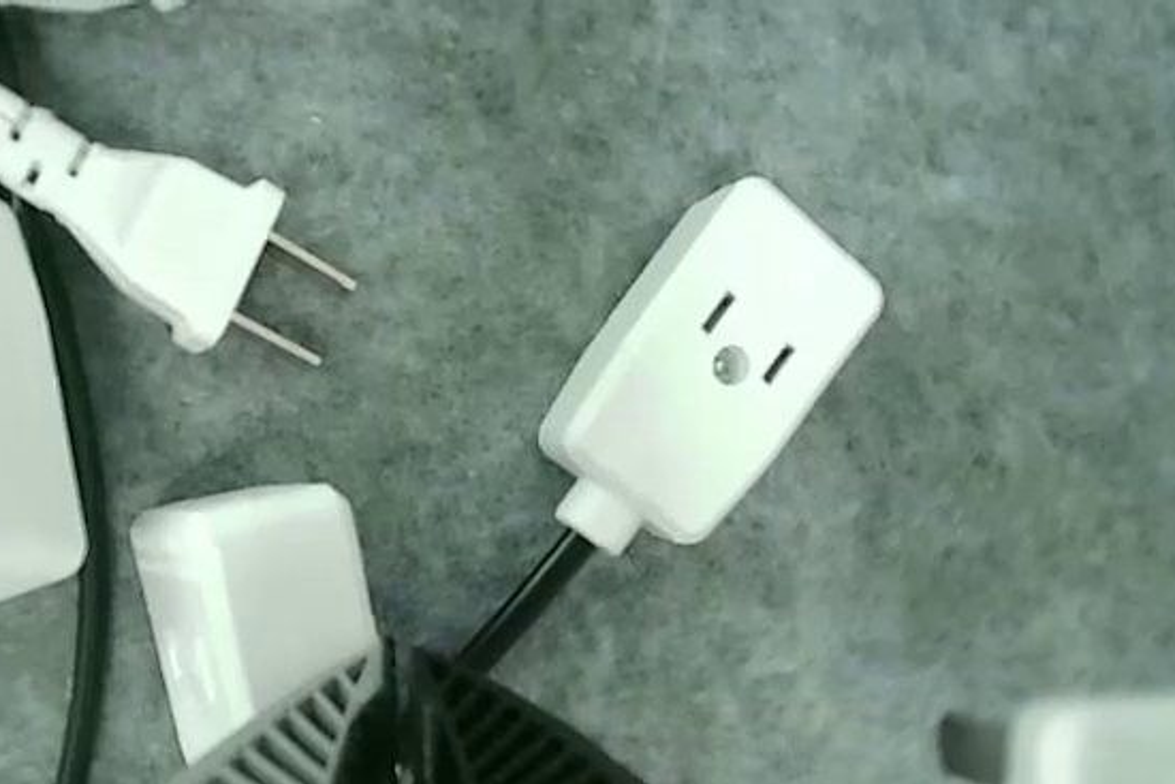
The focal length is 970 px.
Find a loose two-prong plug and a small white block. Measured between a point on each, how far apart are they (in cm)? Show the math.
Loose two-prong plug: pixel (146, 210), depth ≈ 10.7 cm
Small white block: pixel (248, 612), depth ≈ 11.2 cm
Offset across the image ≈ 4.6 cm
Depth offset = 11.2 − 10.7 = 0.5 cm
Total distance = √(offset across the image² + depth offset²) = √(4.6² + 0.5²) = 4.6 cm
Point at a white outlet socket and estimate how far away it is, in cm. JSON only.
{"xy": [718, 359], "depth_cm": 12.0}
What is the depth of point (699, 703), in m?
0.134
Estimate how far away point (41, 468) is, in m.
0.101
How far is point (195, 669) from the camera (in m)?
0.114
